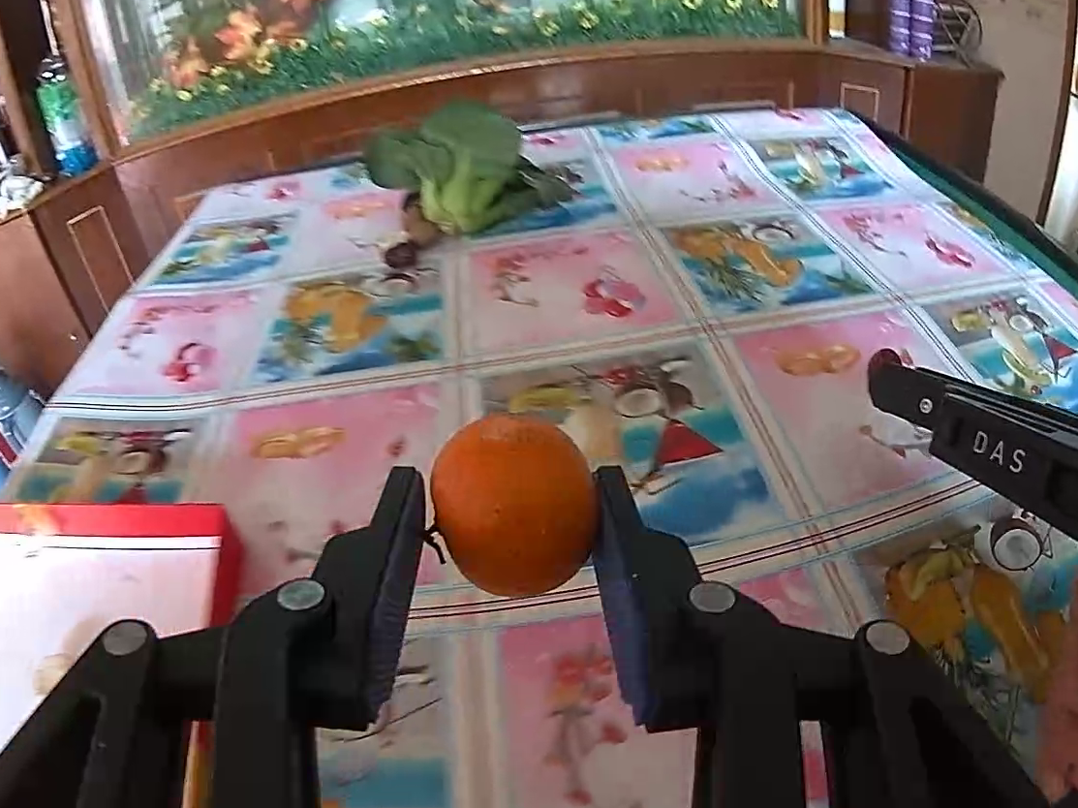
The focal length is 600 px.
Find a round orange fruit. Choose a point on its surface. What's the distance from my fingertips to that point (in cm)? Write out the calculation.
Where the fingertips would meet: at (500, 491), depth ≈ 13.1 cm
Round orange fruit: at (516, 508), depth ≈ 10.0 cm
Ahead = object depth - fingertip depth = 10.0 - 13.1 = -3.1 cm
Right of the fingertips ≈ 0.3 cm
Down from the fingertips ≈ -0.5 cm
Distance = √(ahead² + right² + down²) = √((-3.1)² + 0.3² + (-0.5)²) = 3.2 cm
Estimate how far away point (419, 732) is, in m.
0.173
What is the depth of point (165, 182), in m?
1.247
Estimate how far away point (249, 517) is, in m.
0.263
